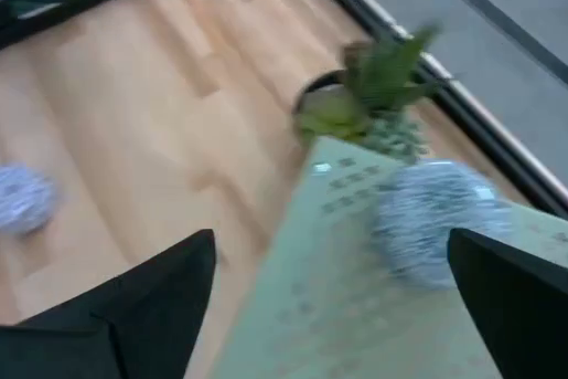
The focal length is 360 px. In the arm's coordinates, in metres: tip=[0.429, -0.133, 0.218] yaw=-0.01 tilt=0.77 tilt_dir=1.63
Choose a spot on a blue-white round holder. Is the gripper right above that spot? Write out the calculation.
Blue-white round holder: at (430, 235)
Where the gripper would land: (338, 289)
Error right in the picture ~ 0.051 m
Error up in the picture ~ 0.027 m
Picture right, in the arm's axes = (cos(yaw), sin(yaw)) = (cos(-0.01), sin(-0.01)) = (1.000, -0.010)
Picture up, in the arm's axes = (-sin(yaw), cos(yaw)) = (0.010, 1.000)
Move = error right * picture right + error up * picture up = 0.051 * (1.000, -0.010) + 0.027 * (0.010, 1.000) = (0.051, 0.026) m
Goal = tip + move = (0.429, -0.133) + (0.051, 0.026) = (0.480, -0.107) m
Length of the move = sqrt(0.051**2 + 0.026**2) = 0.057 m
Lined up (within 0.02 m)? 0.057 >= 0.02, so no
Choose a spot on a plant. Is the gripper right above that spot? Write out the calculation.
Plant: at (370, 95)
Where the gripper would land: (338, 289)
Error right in the picture ~ 0.031 m
Error up in the picture ~ 0.156 m
Picture right, in the arm's axes = (cos(yaw), sin(yaw)) = (cos(-0.01), sin(-0.01)) = (1.000, -0.010)
Picture up, in the arm's axes = (-sin(yaw), cos(yaw)) = (0.010, 1.000)
Move = error right * picture right + error up * picture up = 0.031 * (1.000, -0.010) + 0.156 * (0.010, 1.000) = (0.033, 0.156) m
Goal = tip + move = (0.429, -0.133) + (0.033, 0.156) = (0.462, 0.023) m
Length of the move = sqrt(0.033**2 + 0.156**2) = 0.159 m
Lined up (within 0.02 m)? 0.159 >= 0.02, so no
